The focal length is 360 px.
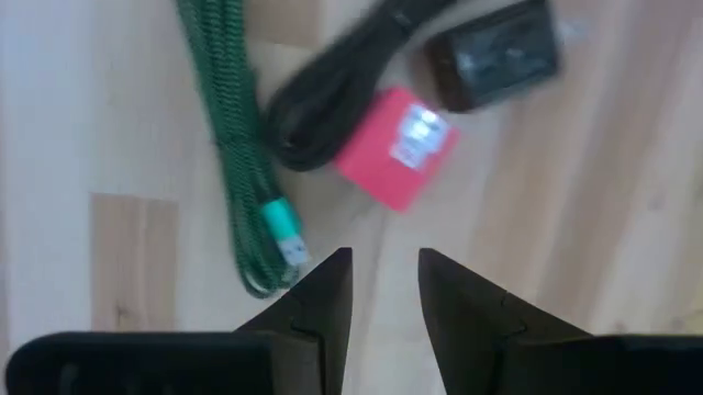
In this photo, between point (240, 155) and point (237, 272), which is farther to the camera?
point (237, 272)

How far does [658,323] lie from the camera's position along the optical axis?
202 millimetres

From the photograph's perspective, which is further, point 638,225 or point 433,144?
point 638,225

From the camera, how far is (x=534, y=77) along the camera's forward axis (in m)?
0.13

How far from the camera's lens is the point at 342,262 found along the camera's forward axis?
93 mm

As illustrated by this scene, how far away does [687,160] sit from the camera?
0.587ft

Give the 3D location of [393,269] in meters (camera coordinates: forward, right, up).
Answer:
(0.179, 0.020, -0.035)

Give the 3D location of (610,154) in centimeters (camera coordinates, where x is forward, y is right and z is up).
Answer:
(17.4, 12.7, 2.2)

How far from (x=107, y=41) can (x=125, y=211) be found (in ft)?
0.23

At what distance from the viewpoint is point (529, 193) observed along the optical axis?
0.17 m

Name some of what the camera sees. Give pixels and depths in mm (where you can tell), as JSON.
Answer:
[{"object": "green braided cord", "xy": [236, 144]}, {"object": "black cord", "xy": [331, 104]}, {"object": "black plug block", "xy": [489, 55], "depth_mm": 127}]

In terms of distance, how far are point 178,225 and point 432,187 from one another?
12.0 centimetres

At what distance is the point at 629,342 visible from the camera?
0.116ft

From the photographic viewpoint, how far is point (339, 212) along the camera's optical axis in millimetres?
169

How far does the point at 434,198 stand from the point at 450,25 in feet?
0.25

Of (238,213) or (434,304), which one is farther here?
(238,213)

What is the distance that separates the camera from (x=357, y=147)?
5.19 inches

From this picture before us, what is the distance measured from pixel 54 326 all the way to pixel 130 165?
9.0 centimetres
